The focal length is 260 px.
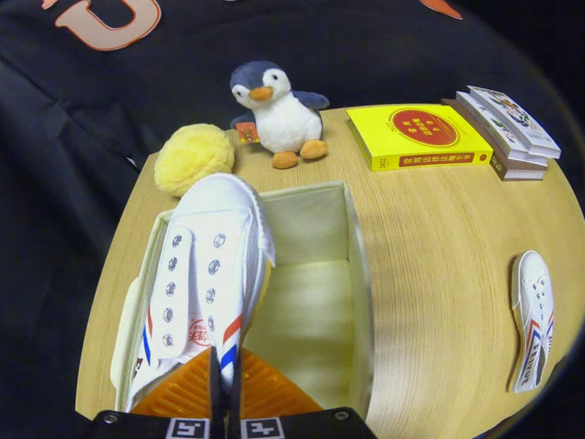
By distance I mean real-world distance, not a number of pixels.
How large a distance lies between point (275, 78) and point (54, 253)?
84.7cm

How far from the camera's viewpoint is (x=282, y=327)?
0.293 m

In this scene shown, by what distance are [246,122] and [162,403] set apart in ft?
1.574

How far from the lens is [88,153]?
0.649 meters

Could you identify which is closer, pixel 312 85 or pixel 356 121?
pixel 356 121

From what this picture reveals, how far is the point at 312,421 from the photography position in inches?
2.33

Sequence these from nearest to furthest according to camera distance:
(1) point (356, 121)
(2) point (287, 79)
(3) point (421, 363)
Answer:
(3) point (421, 363) < (2) point (287, 79) < (1) point (356, 121)

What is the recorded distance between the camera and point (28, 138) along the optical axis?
1.480 ft

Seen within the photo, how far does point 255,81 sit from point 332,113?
0.272 m

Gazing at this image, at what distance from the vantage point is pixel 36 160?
0.500m

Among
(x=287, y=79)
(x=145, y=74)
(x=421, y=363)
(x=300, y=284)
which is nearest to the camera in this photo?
(x=421, y=363)

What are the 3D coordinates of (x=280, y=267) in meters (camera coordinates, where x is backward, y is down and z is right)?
(-0.349, 0.074, -0.015)

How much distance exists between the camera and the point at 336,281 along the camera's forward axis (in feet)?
1.052

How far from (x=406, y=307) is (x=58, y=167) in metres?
0.984

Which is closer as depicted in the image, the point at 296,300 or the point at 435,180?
the point at 296,300

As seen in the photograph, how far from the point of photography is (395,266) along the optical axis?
1.057ft

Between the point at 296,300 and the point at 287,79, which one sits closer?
the point at 296,300

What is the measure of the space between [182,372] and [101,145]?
92.8 cm

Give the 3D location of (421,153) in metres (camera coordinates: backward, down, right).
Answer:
(-0.391, -0.132, 0.227)

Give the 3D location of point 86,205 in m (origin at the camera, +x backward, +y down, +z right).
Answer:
(-0.667, -0.075, -0.677)

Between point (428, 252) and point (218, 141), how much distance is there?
15.47 inches

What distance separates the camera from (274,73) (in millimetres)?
359

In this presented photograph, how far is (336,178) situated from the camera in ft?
1.434
